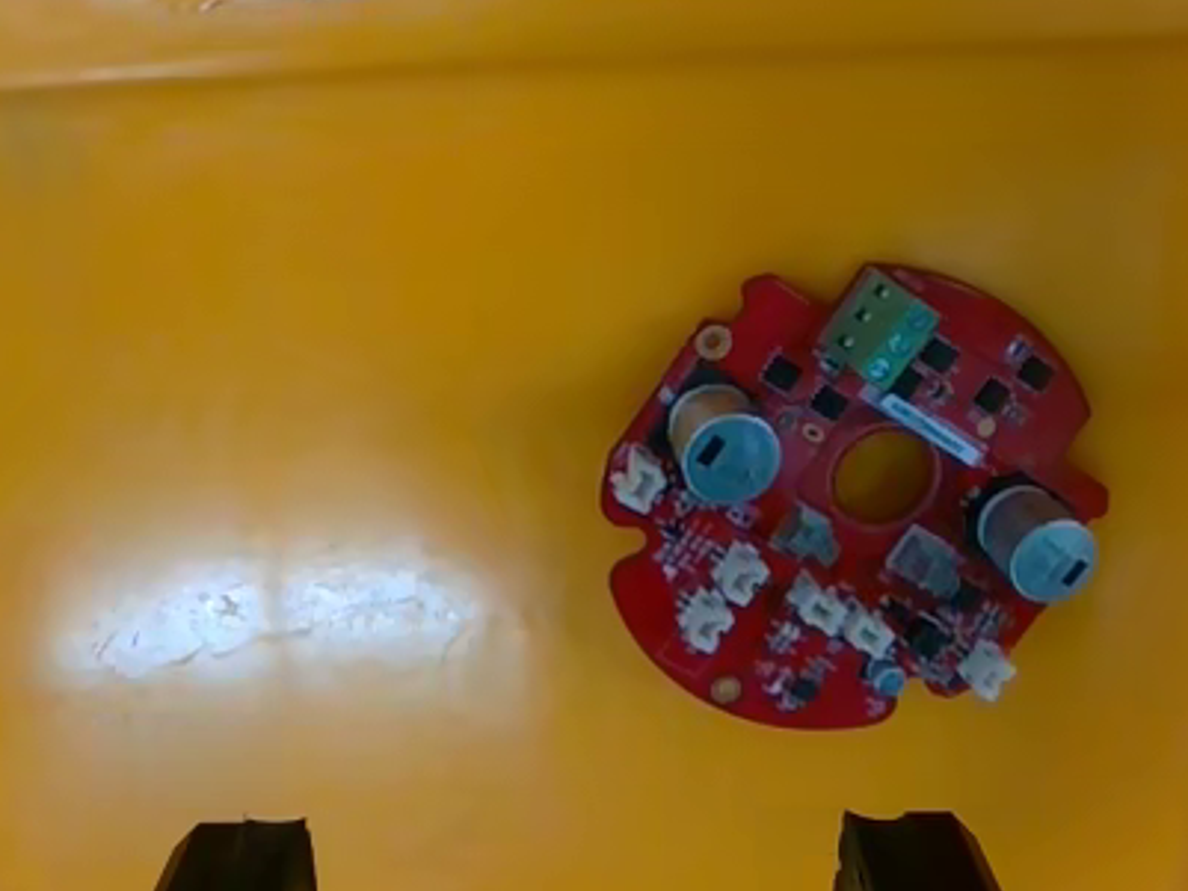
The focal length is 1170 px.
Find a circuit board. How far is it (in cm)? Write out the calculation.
Location: (851, 498)
Edges: (613, 522), (1082, 473)
Size in pixels = sqrt((1082 - 613)**2 + (522 - 473)**2) = 472 px
True size ~ 8.7 cm
Distance from the camera = focal length * true size / size in pixels = 1170 * 8.7 / 472 = 21.6 cm
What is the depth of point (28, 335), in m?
0.20
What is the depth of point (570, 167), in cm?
19.0
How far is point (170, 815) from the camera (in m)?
0.25
